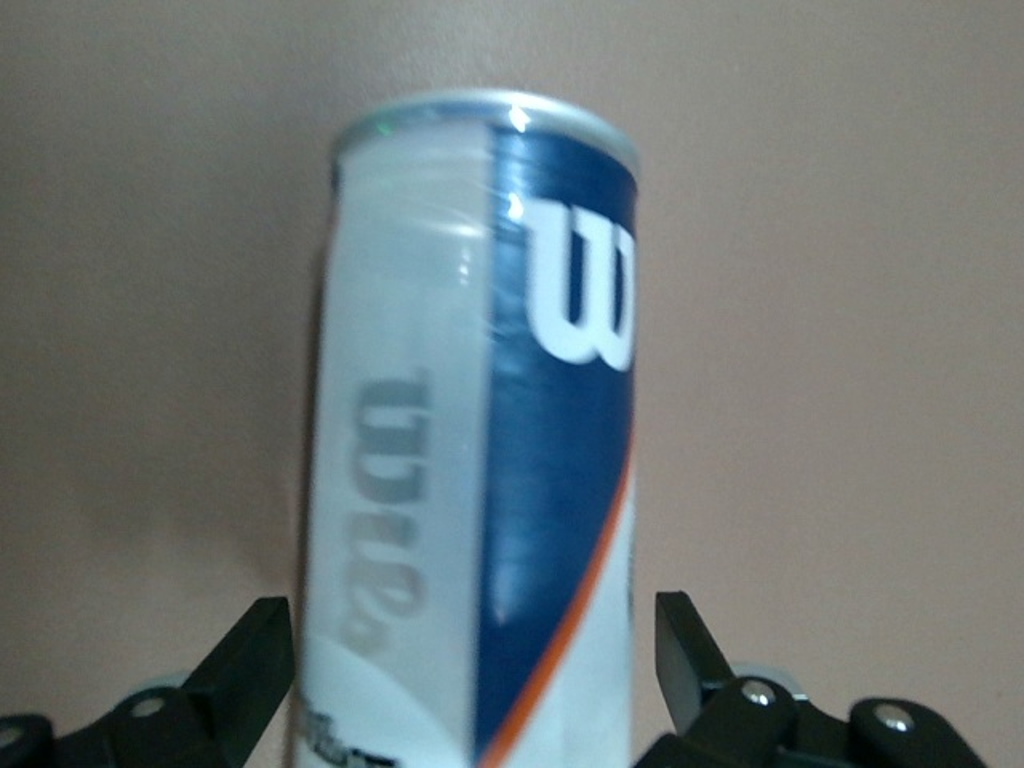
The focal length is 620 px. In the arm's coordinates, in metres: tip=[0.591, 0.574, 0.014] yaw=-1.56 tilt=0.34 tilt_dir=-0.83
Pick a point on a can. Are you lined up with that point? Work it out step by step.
Can: pixel (468, 624)
Where the gripper would land: (475, 611)
Gap right in the image ≈ -0.012 m
Gap up in the image ≈ 0.011 m (as if seen from straight overhead; perspective puts the point's pixel below the landing spot)
Image right, in the arm's axes = (cos(yaw), sin(yaw)) = (cos(-1.56), sin(-1.56)) = (0.011, -1.000)
Image up, in the arm's axes = (-sin(yaw), cos(yaw)) = (1.000, 0.011)
Move = gap right × image right + gap up × image up = -0.012 × (0.011, -1.000) + 0.011 × (1.000, 0.011) = (0.011, 0.012) m
Goal = tip + move = (0.591, 0.574) + (0.011, 0.012) = (0.602, 0.586) m
Length of the move = √(0.011² + 0.012²) = 0.016 m
Lined up (within 0.02 m)? 0.016 < 0.02, so yes
